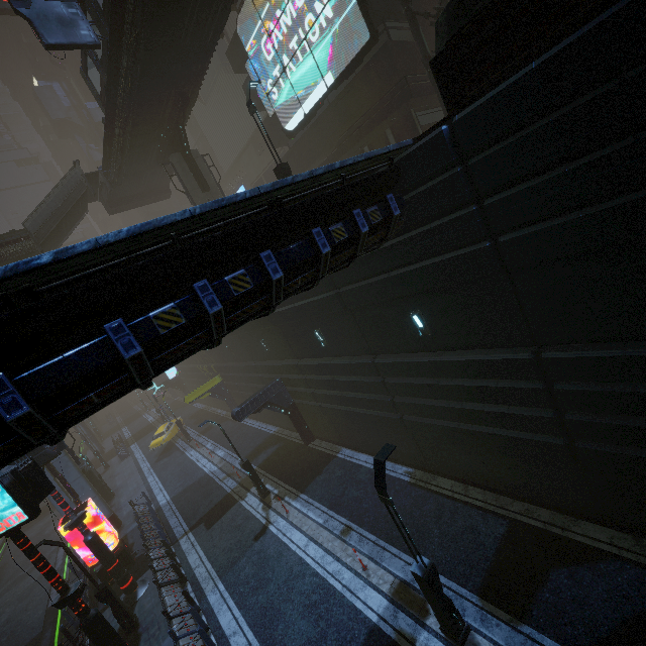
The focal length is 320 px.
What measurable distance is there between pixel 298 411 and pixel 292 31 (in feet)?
77.4

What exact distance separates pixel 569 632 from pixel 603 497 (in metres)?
3.49

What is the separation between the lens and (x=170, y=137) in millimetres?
23172

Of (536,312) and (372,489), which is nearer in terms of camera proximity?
(536,312)

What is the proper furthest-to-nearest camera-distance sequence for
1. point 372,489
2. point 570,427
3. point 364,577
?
point 372,489 > point 364,577 > point 570,427

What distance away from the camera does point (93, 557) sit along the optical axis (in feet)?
59.7

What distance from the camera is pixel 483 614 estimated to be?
29.2 feet

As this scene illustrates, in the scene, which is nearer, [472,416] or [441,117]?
[472,416]

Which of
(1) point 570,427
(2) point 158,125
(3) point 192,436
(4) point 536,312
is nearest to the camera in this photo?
(4) point 536,312

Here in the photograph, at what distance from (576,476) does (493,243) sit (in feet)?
24.2

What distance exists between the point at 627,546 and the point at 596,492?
1.40 metres

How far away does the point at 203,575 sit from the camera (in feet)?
49.6

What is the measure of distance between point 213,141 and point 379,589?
44194mm

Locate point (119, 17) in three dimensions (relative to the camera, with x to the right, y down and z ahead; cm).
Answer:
(-916, -1375, 1455)

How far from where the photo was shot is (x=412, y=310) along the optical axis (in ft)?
34.8

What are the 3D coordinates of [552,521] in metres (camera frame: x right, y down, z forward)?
(7.25, 6.26, 10.20)

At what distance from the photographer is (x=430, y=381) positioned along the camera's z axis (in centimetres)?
1143

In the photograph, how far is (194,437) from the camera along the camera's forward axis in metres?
33.1

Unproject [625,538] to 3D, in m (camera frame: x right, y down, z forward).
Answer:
(8.36, 5.96, 8.94)

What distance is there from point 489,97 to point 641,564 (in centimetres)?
1189

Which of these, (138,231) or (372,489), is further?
(372,489)

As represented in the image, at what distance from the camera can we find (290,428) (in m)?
24.7

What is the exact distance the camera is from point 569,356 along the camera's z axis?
770 centimetres
